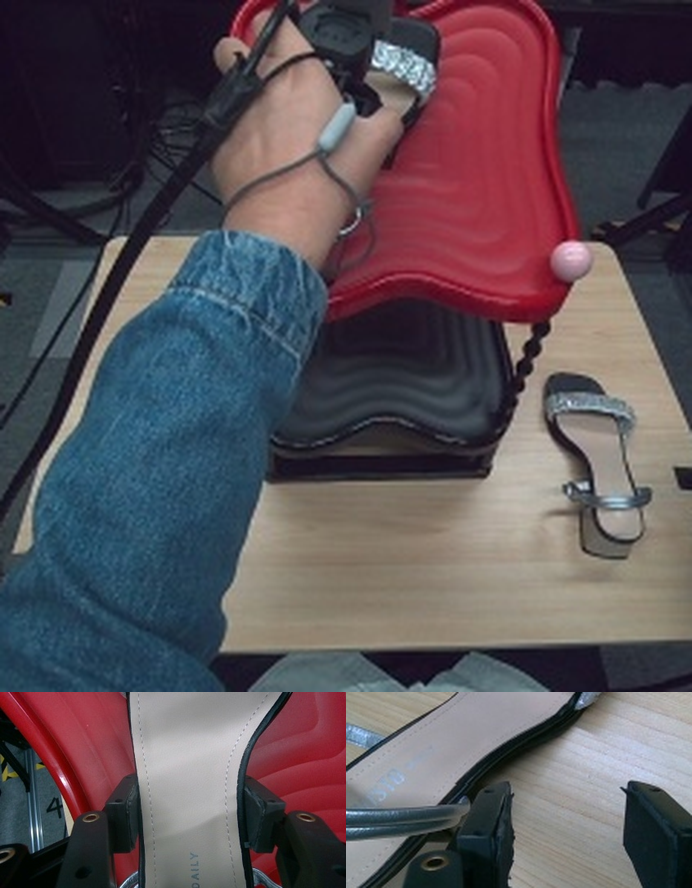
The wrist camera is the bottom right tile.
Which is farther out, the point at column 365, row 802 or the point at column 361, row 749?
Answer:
The point at column 361, row 749.
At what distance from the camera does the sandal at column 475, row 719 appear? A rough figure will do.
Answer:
17cm.
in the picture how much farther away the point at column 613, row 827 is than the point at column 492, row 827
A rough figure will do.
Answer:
9cm.
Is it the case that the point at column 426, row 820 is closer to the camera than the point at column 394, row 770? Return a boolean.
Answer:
True
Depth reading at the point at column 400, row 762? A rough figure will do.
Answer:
15cm.
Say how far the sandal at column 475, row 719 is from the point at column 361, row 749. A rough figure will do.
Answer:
9cm.
